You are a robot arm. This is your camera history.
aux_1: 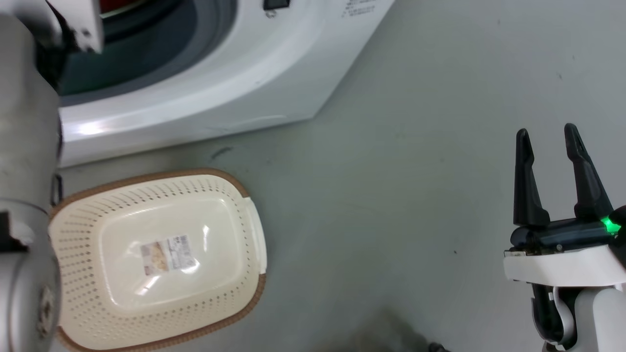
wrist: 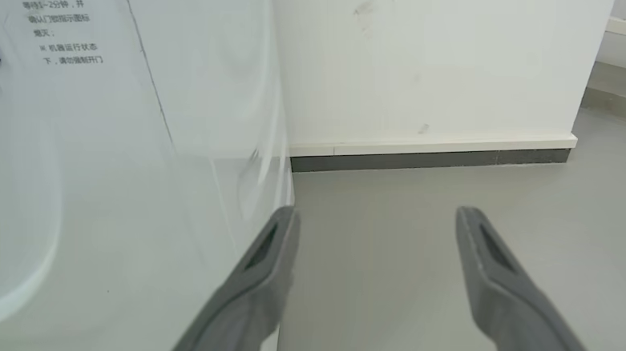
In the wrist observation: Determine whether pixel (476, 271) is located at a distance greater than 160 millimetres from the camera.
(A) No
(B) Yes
A
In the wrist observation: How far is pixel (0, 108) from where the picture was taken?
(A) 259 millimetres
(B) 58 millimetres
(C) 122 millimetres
A
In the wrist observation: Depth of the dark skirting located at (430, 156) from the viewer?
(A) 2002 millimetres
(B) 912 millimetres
B
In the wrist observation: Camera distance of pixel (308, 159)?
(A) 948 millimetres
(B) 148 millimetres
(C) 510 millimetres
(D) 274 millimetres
A
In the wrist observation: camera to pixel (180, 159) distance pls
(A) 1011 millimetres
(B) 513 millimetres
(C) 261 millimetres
C
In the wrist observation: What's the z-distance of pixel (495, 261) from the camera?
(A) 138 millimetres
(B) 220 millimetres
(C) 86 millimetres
C
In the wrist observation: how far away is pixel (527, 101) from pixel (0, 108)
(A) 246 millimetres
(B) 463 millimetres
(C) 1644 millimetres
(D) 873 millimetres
D
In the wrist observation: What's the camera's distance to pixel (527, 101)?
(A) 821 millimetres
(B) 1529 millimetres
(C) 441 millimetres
A
